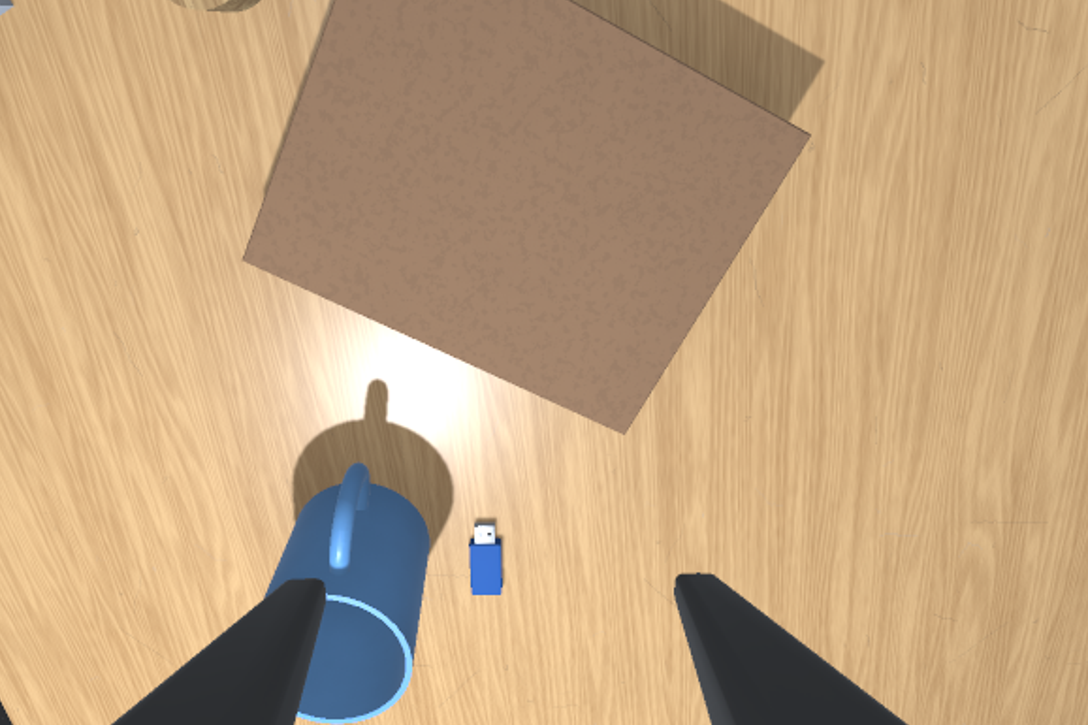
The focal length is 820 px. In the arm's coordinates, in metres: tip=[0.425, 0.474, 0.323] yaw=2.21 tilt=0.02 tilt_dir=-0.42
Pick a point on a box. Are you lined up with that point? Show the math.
Box: pixel (516, 185)
Going straight down, the gripper lands at: (502, 209)
Gap right in the image ≈ 0.006 m
Gap up in the image ≈ 0.010 m
Image right, in the arm's axes = (cos(yaw), sin(yaw)) = (cos(2.21), sin(2.21)) = (-0.597, 0.803)
Image up, in the arm's axes = (-sin(yaw), cos(yaw)) = (-0.803, -0.597)
Move = gap right × image right + gap up × image up = 0.006 × (-0.597, 0.803) + 0.010 × (-0.803, -0.597) = (-0.012, -0.001) m
Target = tip + move = (0.425, 0.474) + (-0.012, -0.001) = (0.413, 0.473) m
Length of the move = √((-0.012)² + (-0.001)²) = 0.012 m
Lined up (within 0.02 m)? 0.012 < 0.02, so yes
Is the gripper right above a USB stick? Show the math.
USB stick: pixel (486, 560)
Going straight down, the gripper lands at: (502, 209)
Gap right in the image ≈ -0.011 m
Gap up in the image ≈ -0.209 m
Image right, in the arm's axes = (cos(yaw), sin(yaw)) = (cos(2.21), sin(2.21)) = (-0.597, 0.803)
Image up, in the arm's axes = (-sin(yaw), cos(yaw)) = (-0.803, -0.597)
Move = gap right × image right + gap up × image up = -0.011 × (-0.597, 0.803) + (-0.209) × (-0.803, -0.597) = (0.174, 0.116) m
Target = tip + move = (0.425, 0.474) + (0.174, 0.116) = (0.599, 0.590) m
Length of the move = √(0.174² + 0.116²) = 0.209 m
Lined up (within 0.02 m)? 0.209 ≥ 0.02, so no
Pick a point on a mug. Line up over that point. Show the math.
Mug: pixel (368, 579)
Going straight down, the gripper lands at: (502, 209)
Gap right in the image ≈ -0.065 m
Gap up in the image ≈ -0.165 m
Image right, in the arm's axes = (cos(yaw), sin(yaw)) = (cos(2.21), sin(2.21)) = (-0.597, 0.803)
Image up, in the arm's axes = (-sin(yaw), cos(yaw)) = (-0.803, -0.597)
Move = gap right × image right + gap up × image up = -0.065 × (-0.597, 0.803) + (-0.165) × (-0.803, -0.597) = (0.171, 0.046) m
Target = tip + move = (0.425, 0.474) + (0.171, 0.046) = (0.596, 0.520) m
Length of the move = √(0.171² + 0.046²) = 0.177 m
Lined up before moving (within 0.02 m)? 0.177 ≥ 0.02, so no
